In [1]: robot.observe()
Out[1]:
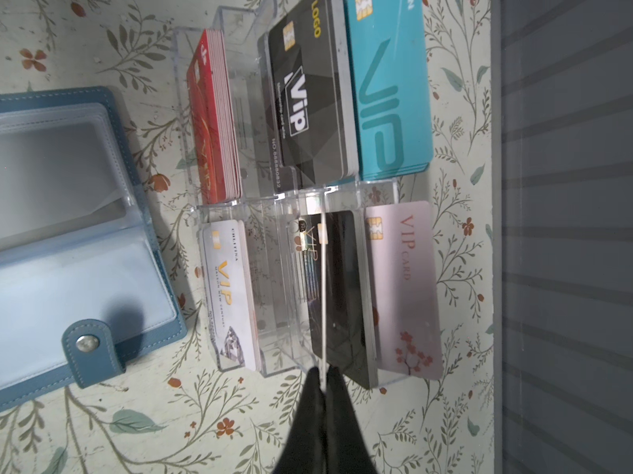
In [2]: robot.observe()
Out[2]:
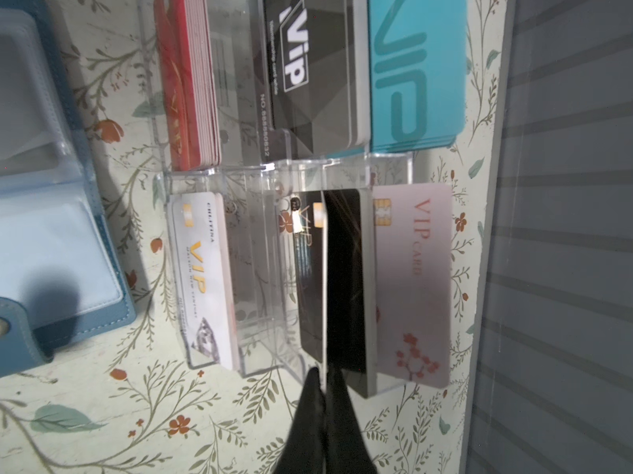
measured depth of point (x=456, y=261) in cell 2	28.1 centimetres
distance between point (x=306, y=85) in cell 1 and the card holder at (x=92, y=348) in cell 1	17.7 centimetres
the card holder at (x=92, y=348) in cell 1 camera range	15.2 centimetres
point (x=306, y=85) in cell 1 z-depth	13.7 centimetres
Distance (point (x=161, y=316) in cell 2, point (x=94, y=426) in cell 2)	6.6 centimetres
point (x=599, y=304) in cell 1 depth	25.9 centimetres
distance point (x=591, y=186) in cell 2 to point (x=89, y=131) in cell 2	40.2 centimetres
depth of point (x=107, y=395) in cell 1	17.9 centimetres
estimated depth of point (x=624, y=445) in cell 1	24.8 centimetres
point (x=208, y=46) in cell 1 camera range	14.2 centimetres
